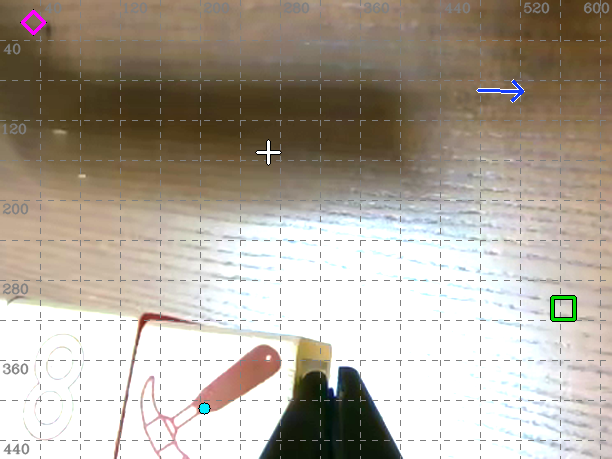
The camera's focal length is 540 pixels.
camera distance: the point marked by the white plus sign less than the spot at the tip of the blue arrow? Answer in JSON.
{"answer": false}
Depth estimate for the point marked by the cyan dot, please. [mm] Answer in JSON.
{"answer_mm": 99}
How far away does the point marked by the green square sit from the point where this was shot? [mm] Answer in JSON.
{"answer_mm": 153}
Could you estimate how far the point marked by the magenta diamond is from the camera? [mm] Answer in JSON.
{"answer_mm": 183}
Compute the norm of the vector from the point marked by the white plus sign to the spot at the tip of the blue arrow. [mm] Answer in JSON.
{"answer_mm": 76}
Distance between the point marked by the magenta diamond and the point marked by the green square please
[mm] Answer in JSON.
{"answer_mm": 195}
